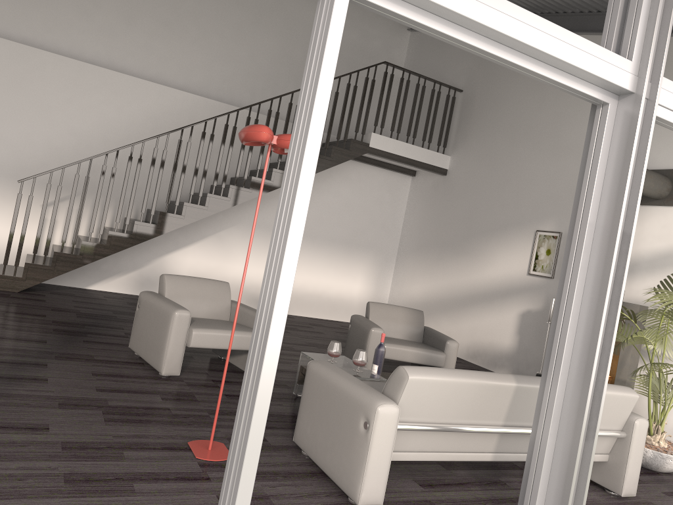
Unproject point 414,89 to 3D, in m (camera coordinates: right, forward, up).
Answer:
(1.44, 10.73, 2.59)

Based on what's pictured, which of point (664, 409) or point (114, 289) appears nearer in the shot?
point (664, 409)

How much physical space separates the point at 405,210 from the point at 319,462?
7.37 m

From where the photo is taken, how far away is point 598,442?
3692mm

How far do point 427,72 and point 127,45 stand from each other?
199 inches

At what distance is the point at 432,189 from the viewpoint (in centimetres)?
965

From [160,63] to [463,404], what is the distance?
25.8 ft

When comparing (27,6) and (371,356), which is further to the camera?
(27,6)

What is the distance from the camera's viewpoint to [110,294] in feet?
26.0

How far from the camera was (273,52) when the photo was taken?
1003cm

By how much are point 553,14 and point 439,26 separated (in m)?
6.39

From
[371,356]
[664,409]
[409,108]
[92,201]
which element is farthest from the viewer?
[409,108]

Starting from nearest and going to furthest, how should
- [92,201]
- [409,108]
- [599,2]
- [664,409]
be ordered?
1. [664,409]
2. [599,2]
3. [92,201]
4. [409,108]

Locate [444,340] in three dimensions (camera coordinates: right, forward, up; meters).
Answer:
(1.08, 5.83, -1.10)

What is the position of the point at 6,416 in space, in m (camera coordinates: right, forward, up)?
(-1.77, 3.13, -1.00)

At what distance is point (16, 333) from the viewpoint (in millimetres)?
4910

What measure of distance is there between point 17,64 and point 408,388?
7.00 metres

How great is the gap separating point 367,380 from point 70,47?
7.15 meters

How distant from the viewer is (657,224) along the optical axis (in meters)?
6.05

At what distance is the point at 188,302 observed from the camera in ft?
16.7

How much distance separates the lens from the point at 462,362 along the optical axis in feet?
26.1

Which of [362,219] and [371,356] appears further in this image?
[362,219]

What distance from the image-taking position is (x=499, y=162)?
8.35 meters
